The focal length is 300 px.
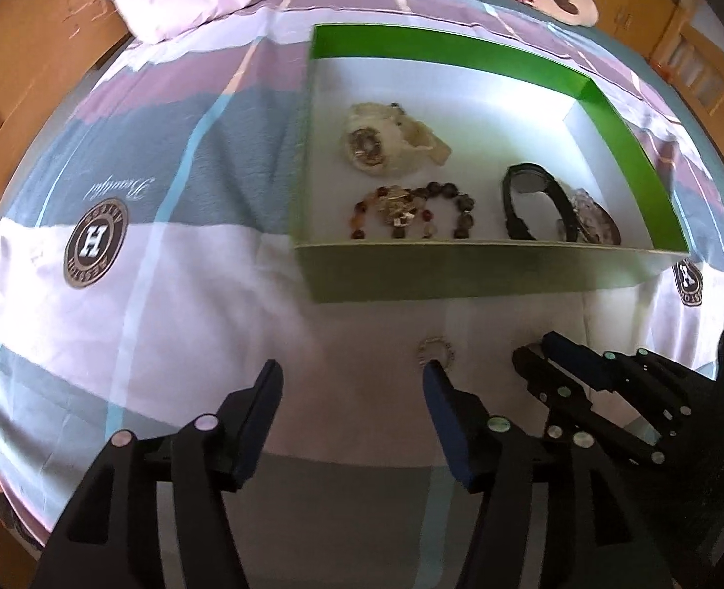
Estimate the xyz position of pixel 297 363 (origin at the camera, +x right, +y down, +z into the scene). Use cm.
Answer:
(-3.5, 3.8, 16.2)

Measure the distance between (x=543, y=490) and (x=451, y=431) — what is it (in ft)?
0.450

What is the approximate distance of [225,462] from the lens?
0.207 ft

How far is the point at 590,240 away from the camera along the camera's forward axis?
182 millimetres

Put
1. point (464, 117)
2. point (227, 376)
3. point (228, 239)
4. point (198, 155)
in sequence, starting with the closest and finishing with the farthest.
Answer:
point (227, 376), point (228, 239), point (198, 155), point (464, 117)

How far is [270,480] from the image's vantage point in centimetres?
14.0

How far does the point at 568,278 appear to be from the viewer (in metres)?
0.155

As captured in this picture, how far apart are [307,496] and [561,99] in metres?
0.405

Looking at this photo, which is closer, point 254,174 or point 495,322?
point 495,322

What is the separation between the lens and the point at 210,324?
165 millimetres

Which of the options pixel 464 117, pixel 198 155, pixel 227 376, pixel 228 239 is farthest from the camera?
pixel 464 117

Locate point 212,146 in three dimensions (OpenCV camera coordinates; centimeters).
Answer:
(-12.2, -12.1, 20.7)

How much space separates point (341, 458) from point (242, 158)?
216 millimetres

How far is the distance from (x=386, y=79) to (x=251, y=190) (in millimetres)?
157

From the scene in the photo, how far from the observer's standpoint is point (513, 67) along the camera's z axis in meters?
0.197

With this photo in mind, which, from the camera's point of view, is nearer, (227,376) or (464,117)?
(227,376)

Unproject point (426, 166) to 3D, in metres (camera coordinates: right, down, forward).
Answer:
(0.048, -0.094, 0.208)

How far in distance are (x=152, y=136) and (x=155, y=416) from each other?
0.251 metres

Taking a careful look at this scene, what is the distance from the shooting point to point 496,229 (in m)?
0.195

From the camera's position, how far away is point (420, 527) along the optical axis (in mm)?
134

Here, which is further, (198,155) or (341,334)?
(198,155)

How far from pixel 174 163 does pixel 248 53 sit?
189 mm

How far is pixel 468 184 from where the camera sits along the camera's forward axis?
20.6 cm
